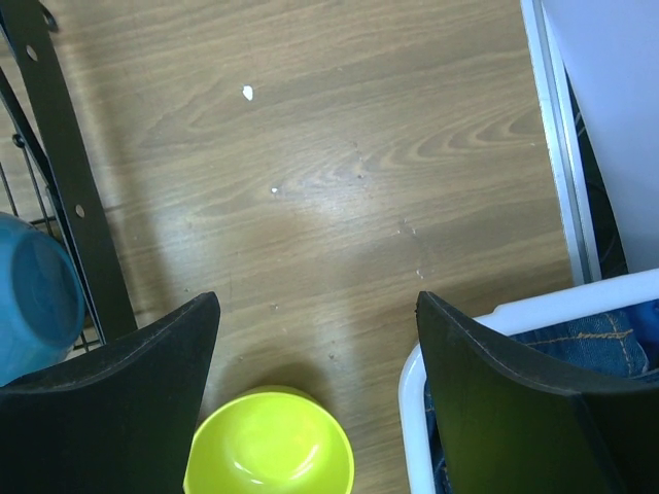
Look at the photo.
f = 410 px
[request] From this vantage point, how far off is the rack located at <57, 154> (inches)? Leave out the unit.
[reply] 9.3
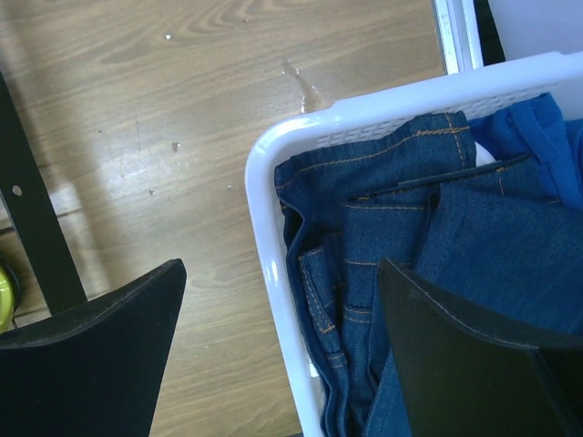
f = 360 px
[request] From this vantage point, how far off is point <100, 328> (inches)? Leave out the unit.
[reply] 3.4
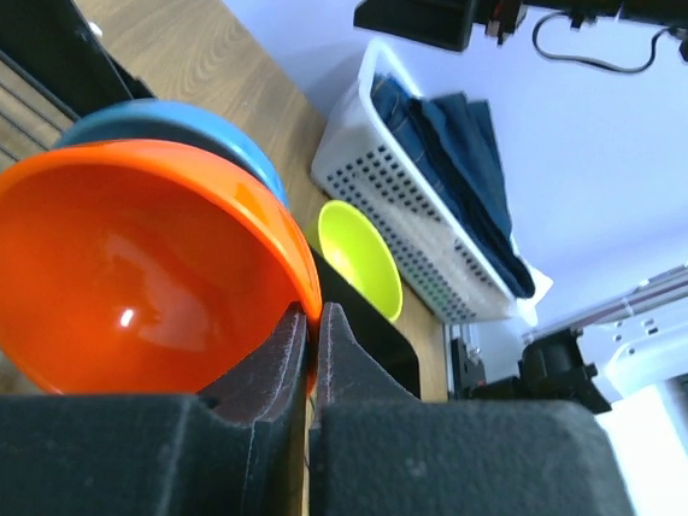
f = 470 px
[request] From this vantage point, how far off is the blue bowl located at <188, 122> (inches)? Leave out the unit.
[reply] 7.5
